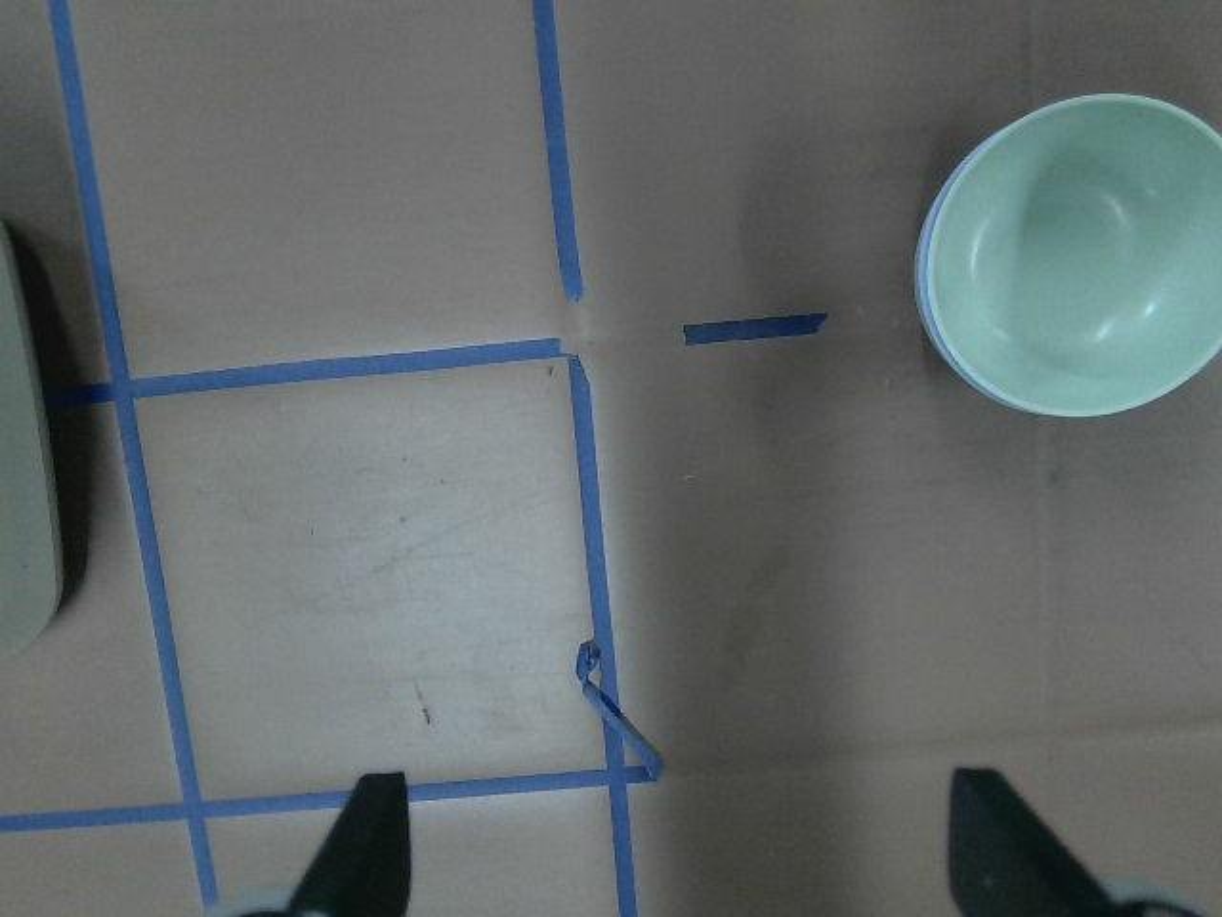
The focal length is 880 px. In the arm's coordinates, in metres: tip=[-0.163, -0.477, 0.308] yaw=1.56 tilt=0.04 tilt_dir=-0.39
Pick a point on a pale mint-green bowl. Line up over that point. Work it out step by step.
Pale mint-green bowl: at (1072, 249)
Going straight down, the gripper lands at: (649, 484)
Offset right in the picture ≈ 0.209 m
Offset up in the picture ≈ 0.118 m
Picture right, in the arm's axes = (cos(yaw), sin(yaw)) = (cos(1.56), sin(1.56)) = (0.011, 1.000)
Picture up, in the arm's axes = (-sin(yaw), cos(yaw)) = (-1.000, 0.011)
Move = offset right × picture right + offset up × picture up = 0.209 × (0.011, 1.000) + 0.118 × (-1.000, 0.011) = (-0.116, 0.210) m
Target = tip + move = (-0.163, -0.477) + (-0.116, 0.210) = (-0.279, -0.267) m
Distance to move = √((-0.116)² + 0.210²) = 0.240 m
Lined up before the move (within 0.02 m)? 0.240 ≥ 0.02, so no
